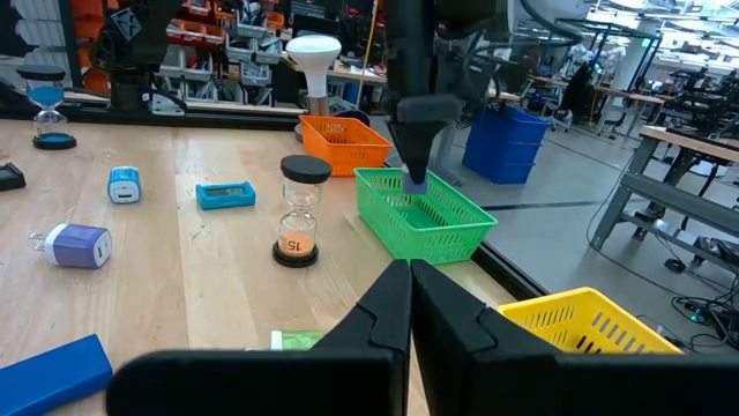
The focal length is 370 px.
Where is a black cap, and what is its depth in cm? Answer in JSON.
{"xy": [306, 169], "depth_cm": 33.6}
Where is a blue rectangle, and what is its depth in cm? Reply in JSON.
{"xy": [65, 374], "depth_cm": 21.5}
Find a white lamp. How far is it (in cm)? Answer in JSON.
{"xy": [314, 50], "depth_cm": 64.4}
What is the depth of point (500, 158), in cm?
348.1
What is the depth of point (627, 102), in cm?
490.2
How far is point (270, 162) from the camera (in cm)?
60.6
